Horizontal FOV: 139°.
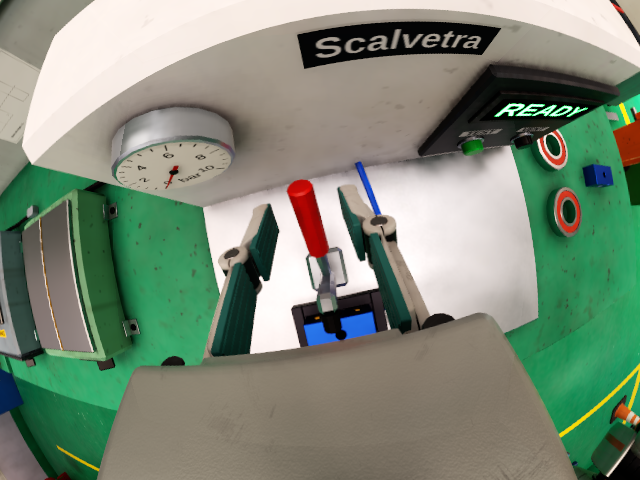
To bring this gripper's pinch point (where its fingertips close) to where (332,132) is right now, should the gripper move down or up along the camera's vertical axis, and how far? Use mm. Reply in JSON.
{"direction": "up", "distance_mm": 72}

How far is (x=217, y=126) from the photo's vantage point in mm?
125

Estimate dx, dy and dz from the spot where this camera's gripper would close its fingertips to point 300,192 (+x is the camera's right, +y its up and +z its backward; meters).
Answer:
(-0.004, 0.018, 0.005)

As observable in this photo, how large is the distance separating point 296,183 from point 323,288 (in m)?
0.08

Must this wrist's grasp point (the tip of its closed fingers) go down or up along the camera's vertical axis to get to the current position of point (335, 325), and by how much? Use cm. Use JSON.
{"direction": "down", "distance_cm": 7.5}

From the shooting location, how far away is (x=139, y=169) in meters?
0.12

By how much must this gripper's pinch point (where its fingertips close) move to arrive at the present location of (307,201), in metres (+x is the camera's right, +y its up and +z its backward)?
(0.000, 0.013, 0.000)

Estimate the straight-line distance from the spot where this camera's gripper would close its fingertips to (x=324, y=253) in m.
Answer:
0.05

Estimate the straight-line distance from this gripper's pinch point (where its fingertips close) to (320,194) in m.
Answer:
0.17

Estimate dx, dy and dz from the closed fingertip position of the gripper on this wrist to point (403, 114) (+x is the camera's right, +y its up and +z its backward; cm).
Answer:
(7.2, 8.4, -0.7)

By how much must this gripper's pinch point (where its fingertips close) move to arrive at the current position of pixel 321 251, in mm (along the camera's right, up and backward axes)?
(9, -21, -41)

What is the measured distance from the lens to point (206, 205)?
1.076ft

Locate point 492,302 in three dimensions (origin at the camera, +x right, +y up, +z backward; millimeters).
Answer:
(250, -91, -317)

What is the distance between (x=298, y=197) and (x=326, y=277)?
0.315 ft

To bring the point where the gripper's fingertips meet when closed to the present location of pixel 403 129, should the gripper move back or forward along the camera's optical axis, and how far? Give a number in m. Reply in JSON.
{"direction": "forward", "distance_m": 0.039}

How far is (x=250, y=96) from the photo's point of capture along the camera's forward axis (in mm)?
121

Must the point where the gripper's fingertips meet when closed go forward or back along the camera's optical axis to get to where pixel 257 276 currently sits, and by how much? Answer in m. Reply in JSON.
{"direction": "back", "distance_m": 0.033}

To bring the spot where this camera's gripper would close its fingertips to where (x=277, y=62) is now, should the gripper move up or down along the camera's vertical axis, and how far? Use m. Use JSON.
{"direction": "up", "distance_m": 0.068}

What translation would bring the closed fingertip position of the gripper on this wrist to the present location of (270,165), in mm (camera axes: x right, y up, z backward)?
(-39, 59, -68)
